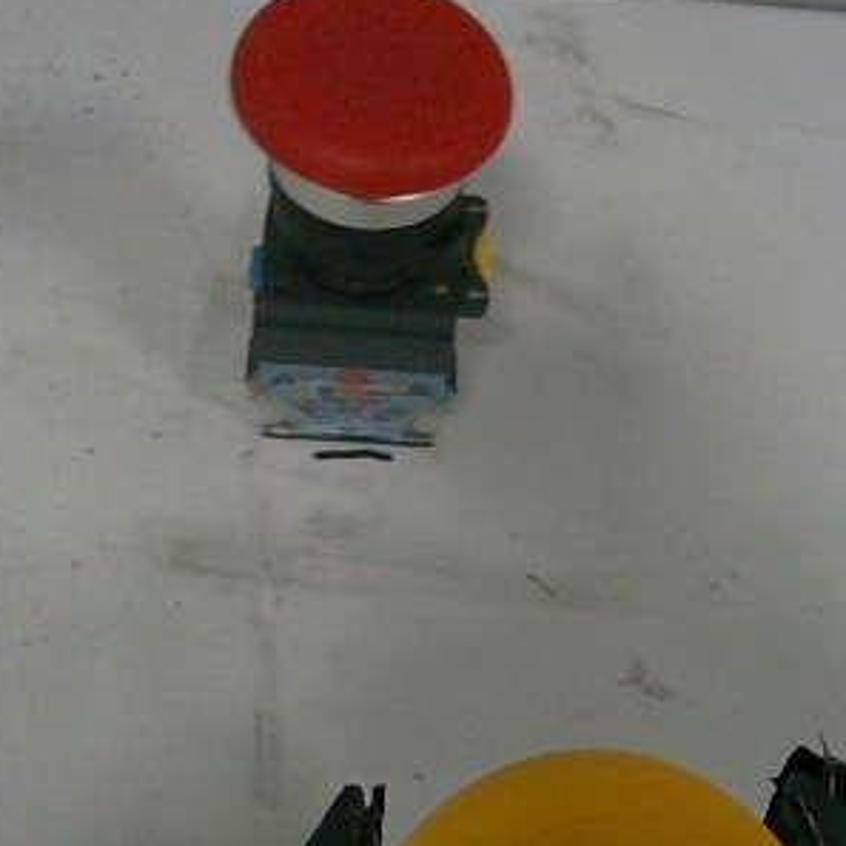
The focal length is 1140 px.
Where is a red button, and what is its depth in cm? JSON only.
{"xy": [368, 84], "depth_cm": 15.4}
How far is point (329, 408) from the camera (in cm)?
20.5
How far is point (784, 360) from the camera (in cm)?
23.5
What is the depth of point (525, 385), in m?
0.23
